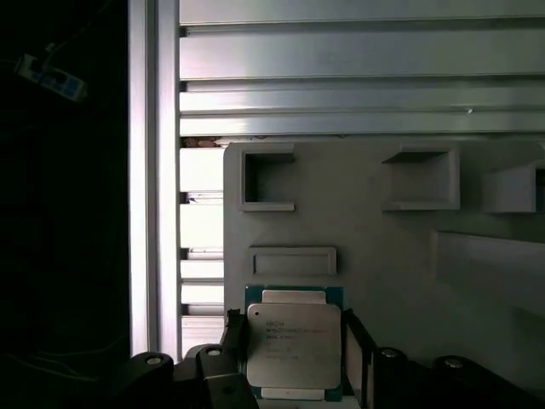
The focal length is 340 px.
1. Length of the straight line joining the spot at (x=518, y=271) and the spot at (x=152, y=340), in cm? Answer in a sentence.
Measured in 3D, the distance from the spot at (x=518, y=271) to the spot at (x=152, y=340) is 22.5 centimeters.
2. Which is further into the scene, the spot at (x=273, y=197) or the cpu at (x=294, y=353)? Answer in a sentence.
Looking at the spot at (x=273, y=197) and the cpu at (x=294, y=353), the one further back is the spot at (x=273, y=197).
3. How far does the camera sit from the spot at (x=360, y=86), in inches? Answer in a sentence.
Measured from the camera, the spot at (x=360, y=86) is 9.3 inches away.
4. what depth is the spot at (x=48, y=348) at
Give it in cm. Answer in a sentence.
The spot at (x=48, y=348) is at a depth of 108.6 centimeters.
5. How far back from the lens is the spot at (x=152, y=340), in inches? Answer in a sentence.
The camera sees the spot at (x=152, y=340) at a depth of 9.5 inches.
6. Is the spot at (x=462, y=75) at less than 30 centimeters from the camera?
Yes
